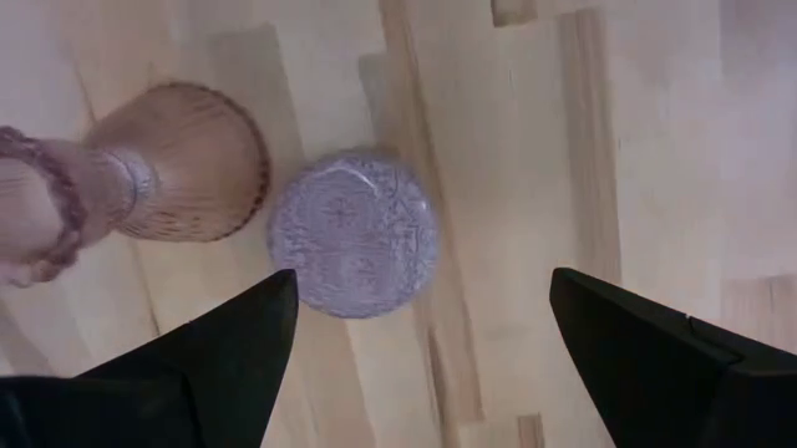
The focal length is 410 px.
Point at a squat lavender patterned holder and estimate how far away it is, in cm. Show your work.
Position in the image: (353, 225)
Opposite edges: (310, 168), (401, 304)
Size in pixels = sqrt((401 - 310)^2 + (304 - 168)^2) = 164 px
True size: about 6.8 cm
Distance from the camera = focal length * true size / size in pixels = 410 * 6.8 / 164 = 17.0 cm
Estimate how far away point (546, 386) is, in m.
0.199
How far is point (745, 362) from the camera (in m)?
0.061
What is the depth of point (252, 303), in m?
0.083
